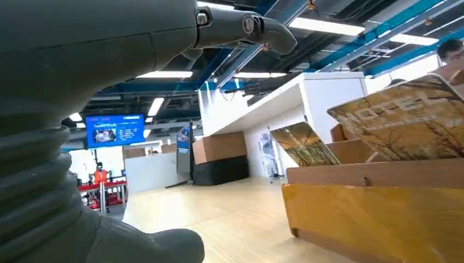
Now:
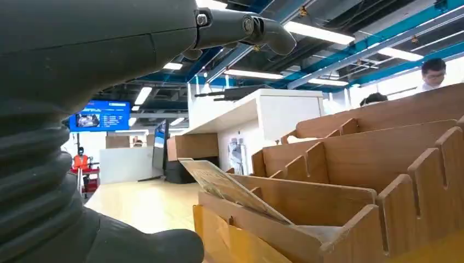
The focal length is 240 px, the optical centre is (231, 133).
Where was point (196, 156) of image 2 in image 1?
[225, 156]
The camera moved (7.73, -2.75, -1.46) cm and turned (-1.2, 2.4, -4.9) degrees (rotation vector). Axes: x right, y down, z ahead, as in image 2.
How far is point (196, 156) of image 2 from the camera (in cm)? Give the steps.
Match in image 1: (225, 156)
Lens distortion: small
Without the rotation = (225, 156) rotated by (1.2, -2.4, 4.9) degrees = (213, 150)
Parallax in x = 213 - 196 = 17 px
Pixels from centre = 213 - 231 = -18 px
Depth = (focal length · move right - pixels from centre · move ahead) / parallax = (240 · 7.73 - (-18) · (-1.46)) / 17 = (1855.2 - 26.28) / 17 = 1828.92 / 17 = 107.6 cm
